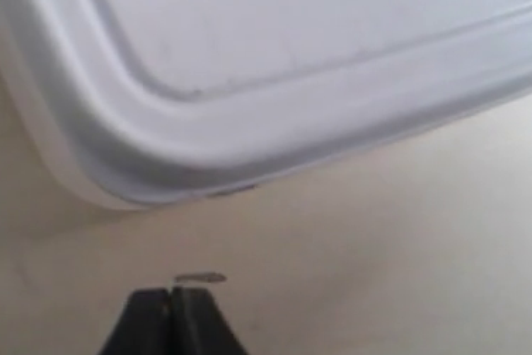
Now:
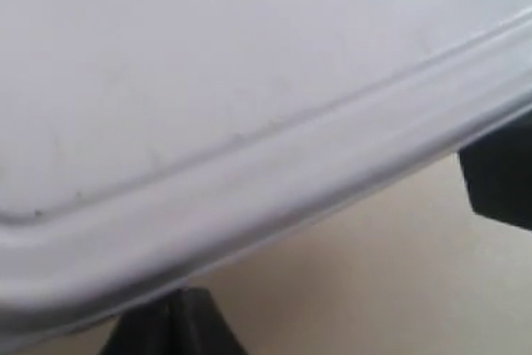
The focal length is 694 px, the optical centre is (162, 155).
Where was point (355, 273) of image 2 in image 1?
[418, 185]
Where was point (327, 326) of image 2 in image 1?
[391, 227]
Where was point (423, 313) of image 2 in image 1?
[475, 225]
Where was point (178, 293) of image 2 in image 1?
on the gripper
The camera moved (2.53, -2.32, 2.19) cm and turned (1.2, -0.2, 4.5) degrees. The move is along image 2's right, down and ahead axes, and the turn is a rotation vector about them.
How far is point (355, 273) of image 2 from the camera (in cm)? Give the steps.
Match in image 1: (418, 185)
Lens distortion: small
Corrected for the turn = (418, 185) rotated by (-1.2, 0.2, -4.5) degrees = (423, 179)
Disparity in y = 179 - 273 = -94 px
Pixels from centre = 179 - 155 = 24 px
Depth = (focal length * move down - pixels from centre * move ahead) / disparity = (694 * (-2.32) - 24 * 2.19) / (-94) = (-1610.08 - 52.56) / (-94) = -1662.64 / (-94) = 17.7 cm
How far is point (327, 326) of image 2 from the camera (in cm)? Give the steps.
Match in image 1: (391, 227)
Lens distortion: small
Corrected for the turn = (391, 227) rotated by (-1.2, 0.2, -4.5) degrees = (400, 223)
Disparity in y = 223 - 326 = -103 px
Pixels from centre = 223 - 155 = 68 px
Depth = (focal length * move down - pixels from centre * move ahead) / disparity = (694 * (-2.32) - 68 * 2.19) / (-103) = (-1610.08 - 148.92) / (-103) = -1759 / (-103) = 17.1 cm
